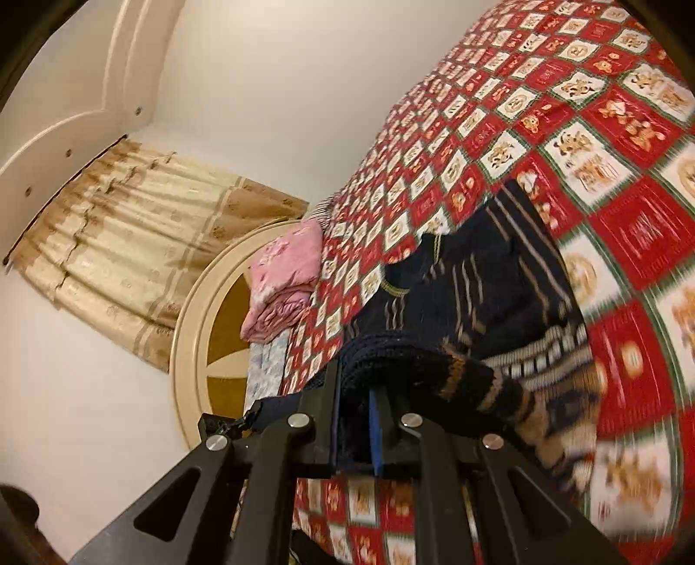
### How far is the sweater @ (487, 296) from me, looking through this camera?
roughly 26.3cm

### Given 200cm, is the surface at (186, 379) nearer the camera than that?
yes

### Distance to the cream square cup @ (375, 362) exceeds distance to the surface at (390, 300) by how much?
The camera can't see the cream square cup from here.

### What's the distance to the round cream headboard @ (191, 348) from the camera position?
roughly 111.4cm

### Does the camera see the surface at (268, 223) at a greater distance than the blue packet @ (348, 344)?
The camera can't see the blue packet from here.

